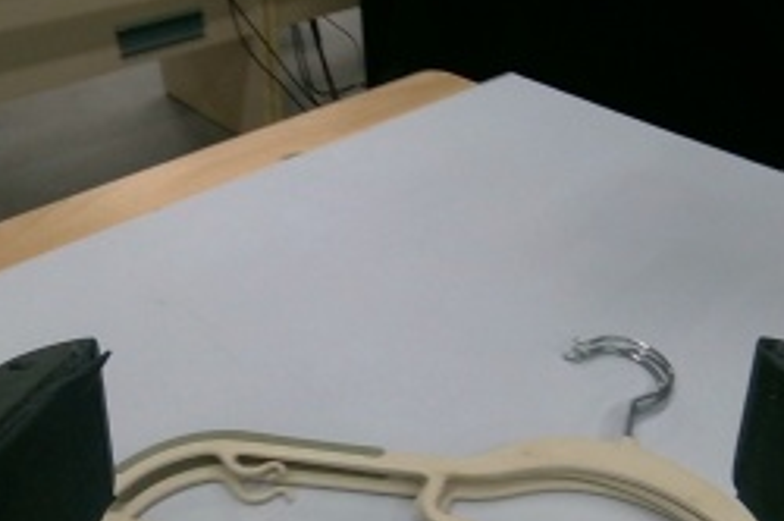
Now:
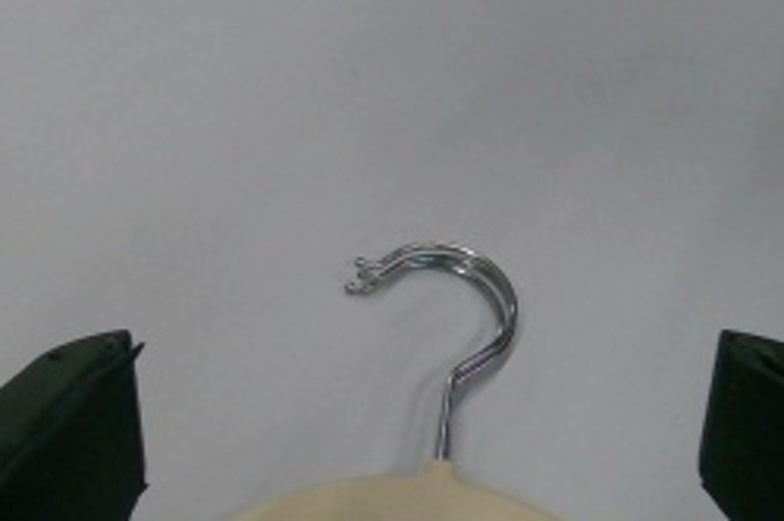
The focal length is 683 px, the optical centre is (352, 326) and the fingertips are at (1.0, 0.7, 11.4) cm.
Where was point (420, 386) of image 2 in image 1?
[611, 410]
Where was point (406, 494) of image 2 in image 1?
[609, 449]
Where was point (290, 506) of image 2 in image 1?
[541, 442]
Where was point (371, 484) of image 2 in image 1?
[588, 441]
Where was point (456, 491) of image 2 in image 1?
[639, 452]
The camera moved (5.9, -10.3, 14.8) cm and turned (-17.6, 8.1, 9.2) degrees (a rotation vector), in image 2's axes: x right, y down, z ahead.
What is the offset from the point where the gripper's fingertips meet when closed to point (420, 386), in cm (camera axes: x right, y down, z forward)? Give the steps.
In image 1: (611, 410)
Lens distortion: small
With the camera's turn undone = (611, 410) rotated by (17.6, -8.1, -9.2) degrees = (502, 166)
Shift in y = 166 − 386 = -220 px
Pixels from centre = 166 − 326 = -160 px
Depth = (focal length × move down − pixels from centre × move ahead) / shift = (683 × (-10.3) − (-160) × 14.8) / (-220) = (-7034.9 − (-2368)) / (-220) = -4666.9 / (-220) = 21.2 cm
Right of the camera = (x − centre x) × depth / focal length = (420 − 352) × 21.2 / 683 = 2.1 cm
Down from the camera = (y − centre y) × depth / focal length = (386 − 326) × 21.2 / 683 = 1.9 cm
Offset = (right, down, depth) − fingertips = (2.1, 1.9, 21.2) − (1.0, 0.7, 11.4) = (1.1, 1.2, 9.8) cm
Is that point where the fingertips would close? no
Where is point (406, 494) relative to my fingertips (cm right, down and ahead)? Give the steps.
In image 1: (609, 449)
Lens distortion: small
With the camera's turn undone = (609, 449) rotated by (17.6, -8.1, -9.2) degrees = (503, 204)
Shift in y = 204 − 494 = -290 px
Pixels from centre = 204 − 326 = -122 px
Depth = (focal length × move down − pixels from centre × move ahead) / shift = (683 × (-10.3) − (-122) × 14.8) / (-290) = (-7034.9 − (-1805.6)) / (-290) = -5229.3 / (-290) = 18.0 cm
Right of the camera = (x − centre x) × depth / focal length = (406 − 352) × 18.0 / 683 = 1.4 cm
Down from the camera = (y − centre y) × depth / focal length = (494 − 326) × 18.0 / 683 = 4.4 cm
Offset = (right, down, depth) − fingertips = (1.4, 4.4, 18.0) − (1.0, 0.7, 11.4) = (0.4, 3.7, 6.6) cm
Is that point where the fingertips would close? no
